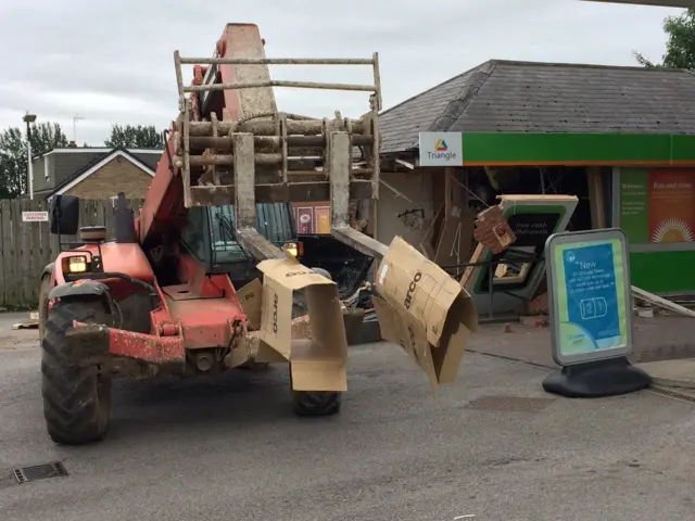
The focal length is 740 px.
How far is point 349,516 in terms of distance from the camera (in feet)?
14.1

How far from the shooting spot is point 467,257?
43.4 feet

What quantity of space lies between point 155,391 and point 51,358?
2.25m

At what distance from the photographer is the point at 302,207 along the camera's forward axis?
42.9ft

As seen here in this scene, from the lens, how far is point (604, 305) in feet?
23.9

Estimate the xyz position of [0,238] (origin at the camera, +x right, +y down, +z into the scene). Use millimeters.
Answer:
(-6806, -437, 14523)

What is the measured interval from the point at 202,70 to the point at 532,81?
8903mm

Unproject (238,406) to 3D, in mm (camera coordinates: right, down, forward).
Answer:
(-1016, 1359, 6891)

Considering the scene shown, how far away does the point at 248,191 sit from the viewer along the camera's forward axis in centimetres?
539

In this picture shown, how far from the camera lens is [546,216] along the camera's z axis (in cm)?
1090

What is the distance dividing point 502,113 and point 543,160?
1356mm

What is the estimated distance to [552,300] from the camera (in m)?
7.06

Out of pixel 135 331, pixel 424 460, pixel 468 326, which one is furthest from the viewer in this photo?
pixel 135 331

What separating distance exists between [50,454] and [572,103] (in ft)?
36.0

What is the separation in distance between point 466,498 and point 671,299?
978cm

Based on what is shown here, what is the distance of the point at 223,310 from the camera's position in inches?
238

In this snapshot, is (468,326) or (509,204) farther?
(509,204)

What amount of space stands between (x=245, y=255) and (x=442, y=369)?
2.55 meters

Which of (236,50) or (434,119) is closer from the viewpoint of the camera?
(236,50)

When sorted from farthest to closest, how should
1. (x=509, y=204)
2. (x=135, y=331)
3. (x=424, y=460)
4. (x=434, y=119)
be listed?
(x=434, y=119) > (x=509, y=204) > (x=135, y=331) > (x=424, y=460)

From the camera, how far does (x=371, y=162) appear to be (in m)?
5.91

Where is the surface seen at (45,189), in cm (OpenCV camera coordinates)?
(-1817, -427, 4447)

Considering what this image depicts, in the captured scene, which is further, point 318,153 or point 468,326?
point 318,153
